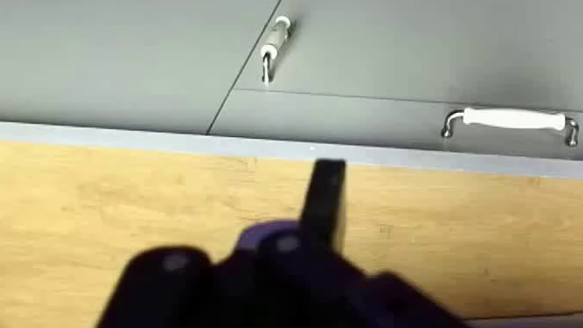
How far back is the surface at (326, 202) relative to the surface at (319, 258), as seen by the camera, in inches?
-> 0.9 in
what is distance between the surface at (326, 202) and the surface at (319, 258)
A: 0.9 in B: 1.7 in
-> A
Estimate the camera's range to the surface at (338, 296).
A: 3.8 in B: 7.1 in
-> A
